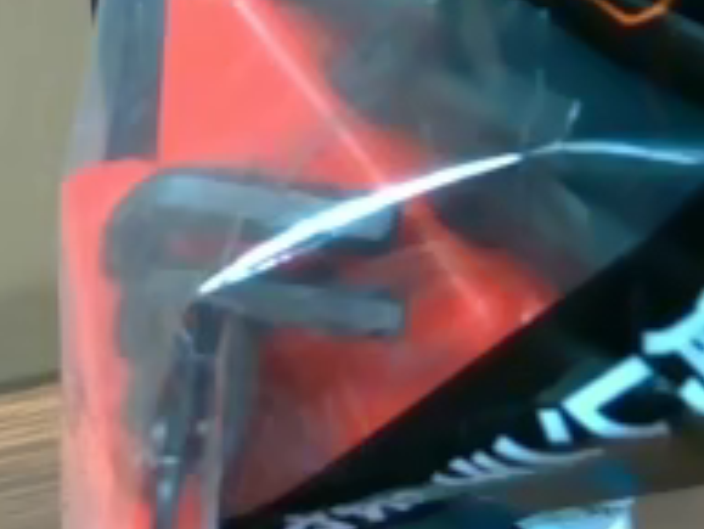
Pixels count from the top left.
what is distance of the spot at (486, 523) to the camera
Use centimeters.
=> 9.3 centimeters
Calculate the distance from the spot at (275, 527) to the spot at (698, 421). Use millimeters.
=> 34 millimeters
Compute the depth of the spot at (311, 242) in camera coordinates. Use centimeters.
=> 9.3 centimeters
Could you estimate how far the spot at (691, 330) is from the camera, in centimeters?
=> 7.8 centimeters
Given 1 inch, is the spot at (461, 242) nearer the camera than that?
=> no
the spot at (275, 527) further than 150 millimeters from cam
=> no
